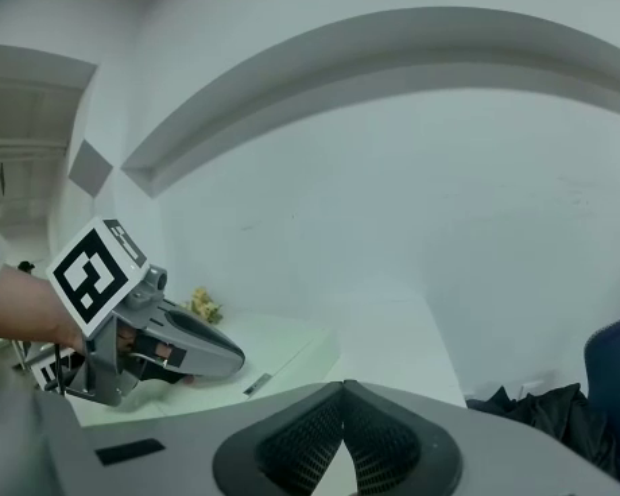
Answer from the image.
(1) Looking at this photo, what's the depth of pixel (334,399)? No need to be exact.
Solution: That's 8 cm.
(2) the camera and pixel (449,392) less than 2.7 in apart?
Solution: nope
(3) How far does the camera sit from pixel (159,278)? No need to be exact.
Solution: 19 cm, roughly.
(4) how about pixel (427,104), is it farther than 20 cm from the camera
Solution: yep
